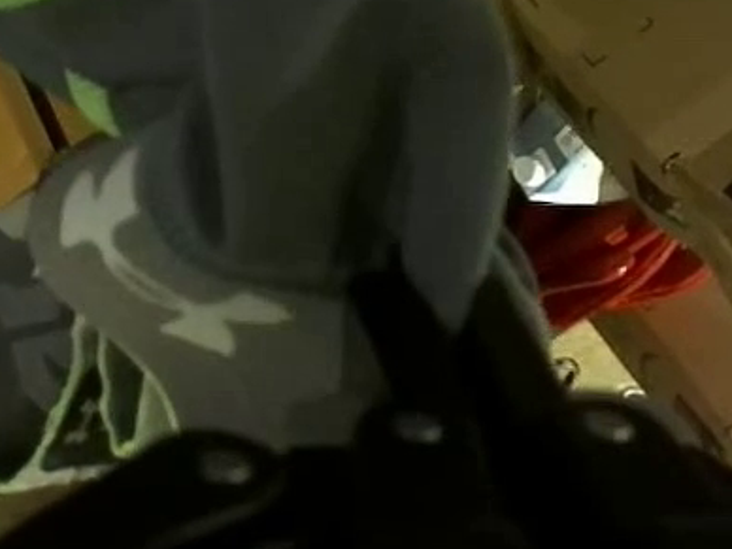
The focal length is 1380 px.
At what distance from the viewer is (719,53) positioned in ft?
3.167

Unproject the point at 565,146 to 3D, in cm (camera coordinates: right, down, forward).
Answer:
(16.3, -10.8, 118.6)

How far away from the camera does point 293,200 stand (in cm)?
15.9

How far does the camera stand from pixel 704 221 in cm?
95.2

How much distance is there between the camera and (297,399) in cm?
16.1

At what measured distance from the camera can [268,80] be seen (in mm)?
154

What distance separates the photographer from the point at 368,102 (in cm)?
15.6

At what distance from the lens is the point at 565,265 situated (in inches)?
49.57

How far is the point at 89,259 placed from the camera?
171mm

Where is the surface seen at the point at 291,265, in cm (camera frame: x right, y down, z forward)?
(-0.9, -0.1, 16.2)

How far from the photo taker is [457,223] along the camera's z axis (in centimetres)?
15.5
